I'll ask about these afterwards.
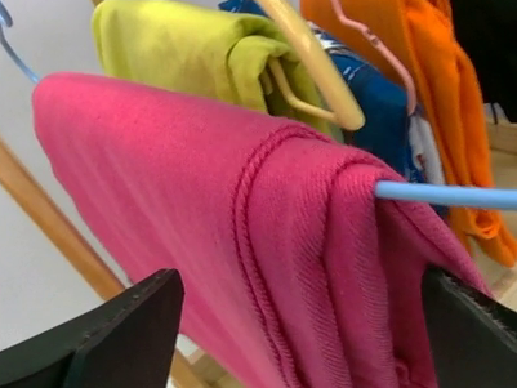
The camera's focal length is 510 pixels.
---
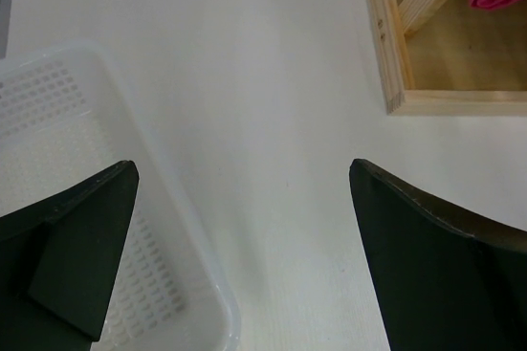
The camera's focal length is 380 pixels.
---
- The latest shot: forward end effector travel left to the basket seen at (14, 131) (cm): 19.0
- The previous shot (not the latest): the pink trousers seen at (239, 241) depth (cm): 14.3
